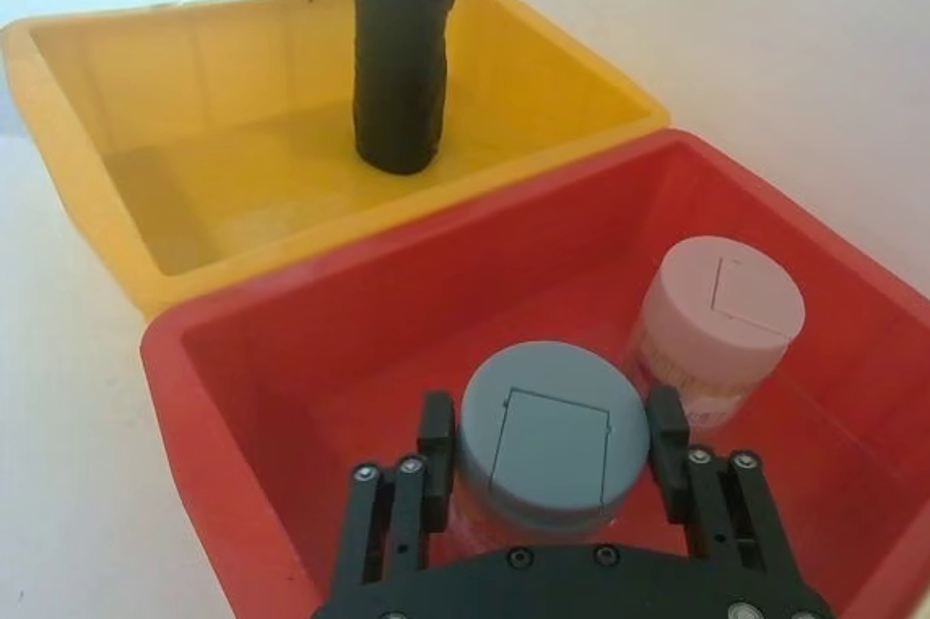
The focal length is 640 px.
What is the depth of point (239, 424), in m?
0.215
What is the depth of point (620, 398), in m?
0.169
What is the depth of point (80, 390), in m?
0.229
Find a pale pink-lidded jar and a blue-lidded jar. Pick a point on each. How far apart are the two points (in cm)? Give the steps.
Pale pink-lidded jar: at (717, 315), depth ≈ 19.8 cm
Blue-lidded jar: at (551, 441), depth ≈ 16.2 cm
Offset across the image ≈ 6.0 cm
Depth offset = 19.8 − 16.2 = 3.6 cm
Straight-line distance = √(offset across the image² + depth offset²) = √(6.0² + 3.6²) = 7.0 cm
